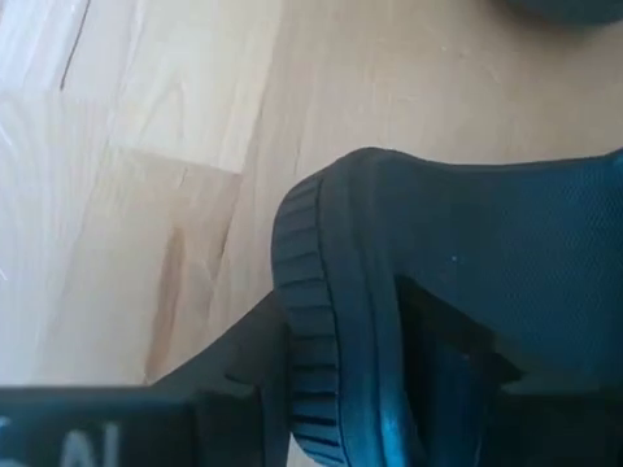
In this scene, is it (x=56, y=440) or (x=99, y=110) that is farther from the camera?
(x=99, y=110)

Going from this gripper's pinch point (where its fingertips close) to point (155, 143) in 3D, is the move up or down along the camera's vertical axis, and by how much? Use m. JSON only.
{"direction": "up", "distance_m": 0.050}

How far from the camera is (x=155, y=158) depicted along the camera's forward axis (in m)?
0.14

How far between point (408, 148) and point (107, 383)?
5.07 inches

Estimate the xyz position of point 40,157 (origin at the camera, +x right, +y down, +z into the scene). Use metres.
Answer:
(-0.090, -0.025, 0.141)

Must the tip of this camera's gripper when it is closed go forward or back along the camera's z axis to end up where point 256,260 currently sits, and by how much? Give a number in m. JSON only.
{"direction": "forward", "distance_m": 0.034}

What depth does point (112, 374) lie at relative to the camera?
13.5cm

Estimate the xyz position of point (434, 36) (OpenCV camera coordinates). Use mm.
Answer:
(46, -74, 158)

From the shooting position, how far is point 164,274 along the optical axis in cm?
14.0

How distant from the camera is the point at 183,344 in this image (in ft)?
0.45

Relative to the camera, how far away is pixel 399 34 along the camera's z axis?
0.515ft

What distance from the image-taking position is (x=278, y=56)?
15.2cm

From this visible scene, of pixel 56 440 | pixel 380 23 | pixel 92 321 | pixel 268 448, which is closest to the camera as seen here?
pixel 56 440

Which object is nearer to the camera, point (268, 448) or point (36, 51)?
point (268, 448)

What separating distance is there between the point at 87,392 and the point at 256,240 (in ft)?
0.36

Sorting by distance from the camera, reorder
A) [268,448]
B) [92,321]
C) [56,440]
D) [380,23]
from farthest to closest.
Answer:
[380,23] → [92,321] → [268,448] → [56,440]

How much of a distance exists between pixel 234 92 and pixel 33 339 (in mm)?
105

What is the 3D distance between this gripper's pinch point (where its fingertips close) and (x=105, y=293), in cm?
8.4

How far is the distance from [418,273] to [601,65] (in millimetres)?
119

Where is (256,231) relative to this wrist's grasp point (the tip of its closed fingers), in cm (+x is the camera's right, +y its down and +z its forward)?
(-3.0, -2.0, 3.5)

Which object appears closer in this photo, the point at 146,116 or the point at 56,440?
the point at 56,440

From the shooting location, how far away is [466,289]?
0.14m

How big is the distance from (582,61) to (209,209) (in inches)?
6.05

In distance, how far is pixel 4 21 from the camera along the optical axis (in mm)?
145

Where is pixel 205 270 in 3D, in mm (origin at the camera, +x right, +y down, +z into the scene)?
(-35, 12, 141)

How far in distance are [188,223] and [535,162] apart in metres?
0.13

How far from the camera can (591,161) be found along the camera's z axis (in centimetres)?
15.7
